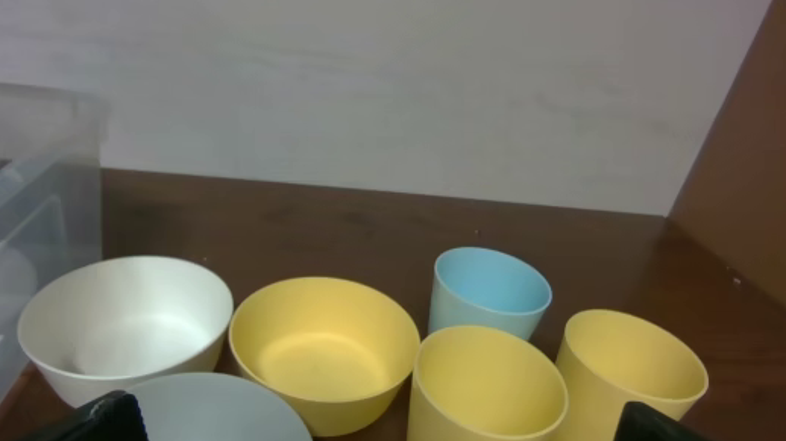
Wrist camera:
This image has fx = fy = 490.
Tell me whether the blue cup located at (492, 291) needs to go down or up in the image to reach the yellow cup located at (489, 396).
down
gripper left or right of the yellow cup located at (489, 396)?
left
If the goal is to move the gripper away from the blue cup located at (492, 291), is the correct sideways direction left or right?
left
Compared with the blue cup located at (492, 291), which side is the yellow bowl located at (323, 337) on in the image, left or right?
left
